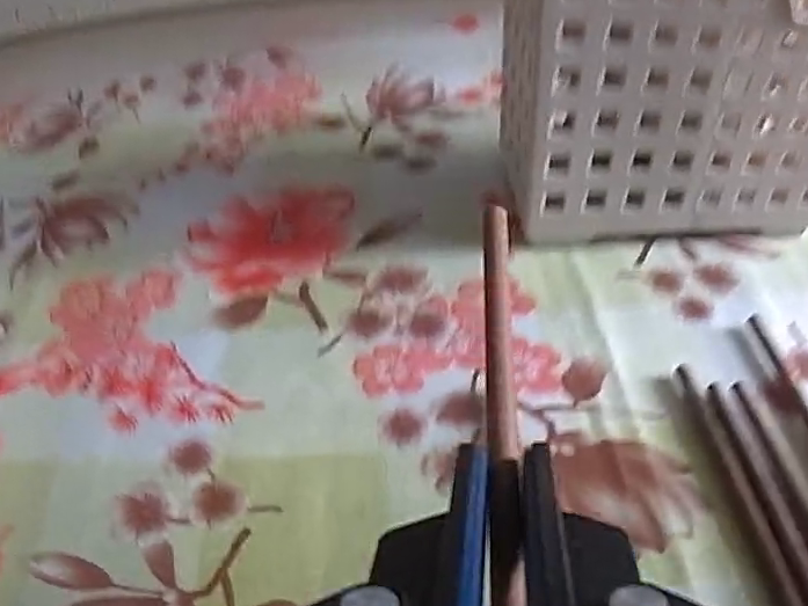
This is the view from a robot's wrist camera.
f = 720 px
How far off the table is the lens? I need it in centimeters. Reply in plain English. The camera is at 18.4 cm.
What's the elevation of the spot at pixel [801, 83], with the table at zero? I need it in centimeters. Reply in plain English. Its height is 8.0 cm.
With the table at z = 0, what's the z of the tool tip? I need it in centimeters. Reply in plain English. I'd estimate 7.1 cm.
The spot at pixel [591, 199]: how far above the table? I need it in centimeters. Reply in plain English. It's 2.3 cm up.
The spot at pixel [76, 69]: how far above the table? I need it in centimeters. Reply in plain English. It's 2.3 cm up.
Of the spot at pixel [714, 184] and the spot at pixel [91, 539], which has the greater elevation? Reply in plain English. It's the spot at pixel [714, 184].
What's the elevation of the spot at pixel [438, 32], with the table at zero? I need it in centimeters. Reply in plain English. Its height is 2.3 cm.
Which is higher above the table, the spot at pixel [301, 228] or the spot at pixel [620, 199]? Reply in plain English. It's the spot at pixel [620, 199].
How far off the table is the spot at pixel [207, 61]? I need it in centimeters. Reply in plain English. It's 1.6 cm up.
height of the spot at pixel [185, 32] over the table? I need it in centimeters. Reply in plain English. Its height is 3.7 cm.
